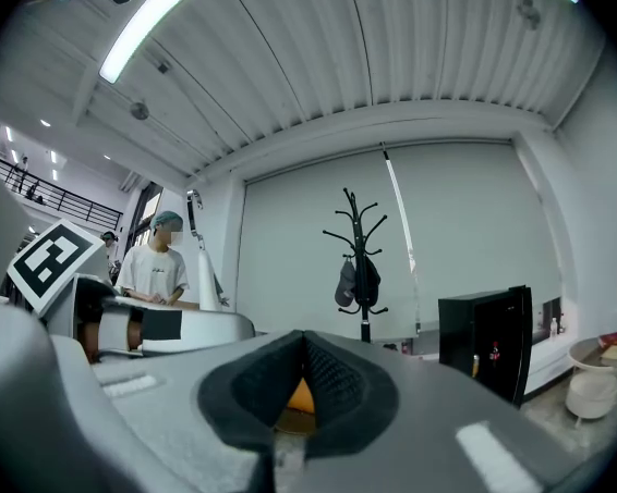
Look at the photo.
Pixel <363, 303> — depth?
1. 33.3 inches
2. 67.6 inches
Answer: 1
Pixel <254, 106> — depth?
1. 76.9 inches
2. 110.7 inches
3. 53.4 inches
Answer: 3
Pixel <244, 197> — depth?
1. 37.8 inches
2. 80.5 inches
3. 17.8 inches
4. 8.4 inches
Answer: 2
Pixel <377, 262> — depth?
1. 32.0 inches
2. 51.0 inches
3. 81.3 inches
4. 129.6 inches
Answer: 2
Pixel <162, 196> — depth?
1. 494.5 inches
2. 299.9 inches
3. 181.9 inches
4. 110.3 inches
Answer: 4
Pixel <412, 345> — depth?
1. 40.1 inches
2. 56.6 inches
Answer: 2
